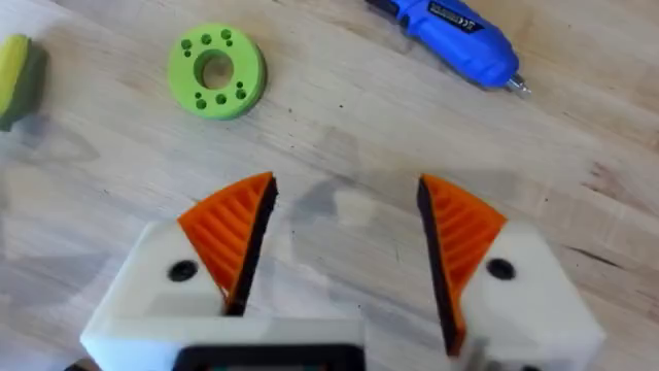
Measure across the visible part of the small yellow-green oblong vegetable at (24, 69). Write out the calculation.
True size ~ 7.6 cm
Opposite edges: (24, 35), (24, 116)
Apparent size = 116 - 35 = 81 px
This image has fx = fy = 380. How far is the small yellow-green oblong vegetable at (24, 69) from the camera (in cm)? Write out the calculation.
Distance = focal length * true size / apparent size = 380 * 7.6 / 81 = 35.7 cm
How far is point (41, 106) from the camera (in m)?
0.374
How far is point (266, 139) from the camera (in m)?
0.368
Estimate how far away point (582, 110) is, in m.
0.361
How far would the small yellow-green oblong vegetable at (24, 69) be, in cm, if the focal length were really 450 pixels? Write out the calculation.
Distance = focal length * true size / apparent size = 450 * 7.6 / 81 = 42.2 cm
